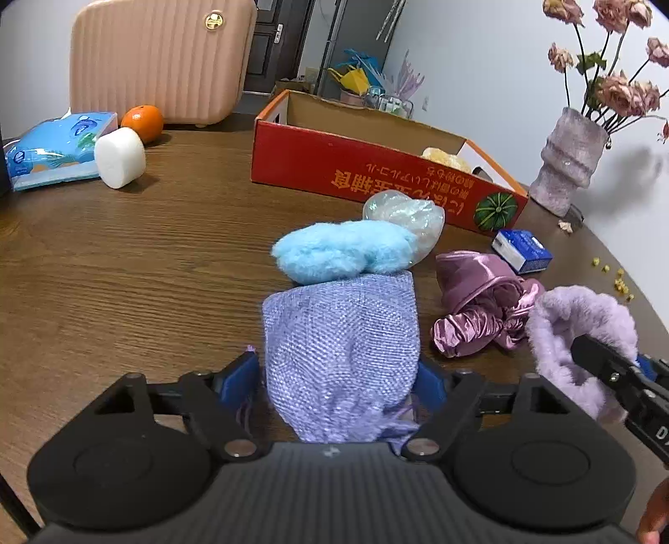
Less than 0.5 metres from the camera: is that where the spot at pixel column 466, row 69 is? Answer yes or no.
No

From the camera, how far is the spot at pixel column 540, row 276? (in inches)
I'd say 12.9 inches.

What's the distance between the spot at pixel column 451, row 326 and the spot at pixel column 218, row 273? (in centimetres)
It's about 16.1 centimetres.

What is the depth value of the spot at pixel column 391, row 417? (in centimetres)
Roughly 11.9 centimetres from the viewpoint.

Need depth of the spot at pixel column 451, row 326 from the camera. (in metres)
Roughly 0.187 metres from the viewpoint.

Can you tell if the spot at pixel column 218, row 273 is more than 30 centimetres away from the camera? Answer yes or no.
No

